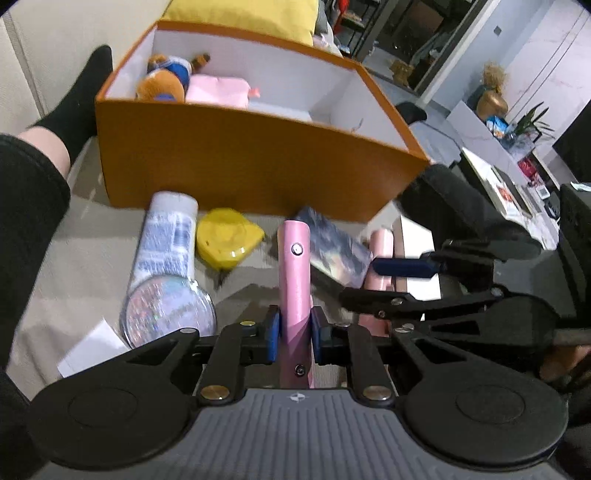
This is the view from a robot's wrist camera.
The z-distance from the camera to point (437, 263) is 20.5 centimeters.
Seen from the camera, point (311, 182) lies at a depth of 24.4 centimeters.
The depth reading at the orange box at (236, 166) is 21.0 centimeters.
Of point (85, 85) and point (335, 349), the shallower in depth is point (335, 349).
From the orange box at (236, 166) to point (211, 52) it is 21.0 centimeters.
